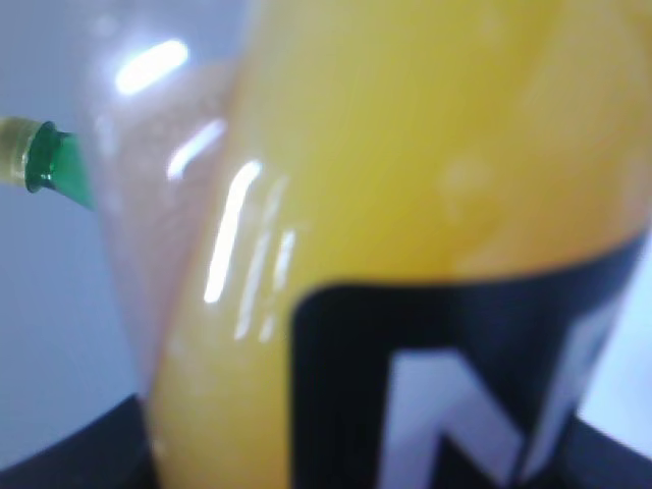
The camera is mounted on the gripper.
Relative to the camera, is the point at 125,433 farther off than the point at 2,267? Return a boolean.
false
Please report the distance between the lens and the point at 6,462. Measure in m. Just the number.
0.297
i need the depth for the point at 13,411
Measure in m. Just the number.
0.295
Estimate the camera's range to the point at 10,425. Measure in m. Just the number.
0.293
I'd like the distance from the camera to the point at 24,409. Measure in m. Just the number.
0.297
